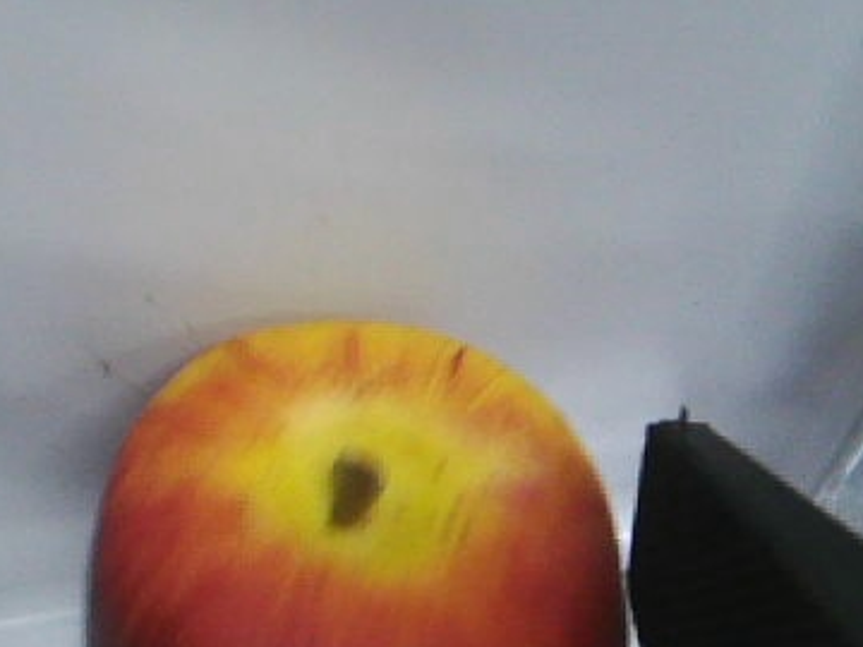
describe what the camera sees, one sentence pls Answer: A red and yellow apple sits on a pale grey surface, with a black gripper finger to its right.
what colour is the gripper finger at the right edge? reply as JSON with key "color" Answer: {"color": "black"}
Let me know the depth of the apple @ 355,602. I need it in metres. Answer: About 0.124 m.
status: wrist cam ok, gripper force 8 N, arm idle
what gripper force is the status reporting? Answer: The gripper force is 8 N.
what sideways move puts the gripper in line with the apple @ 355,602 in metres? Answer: 0.007 m to the right.
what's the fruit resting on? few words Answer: a pale greyish surface
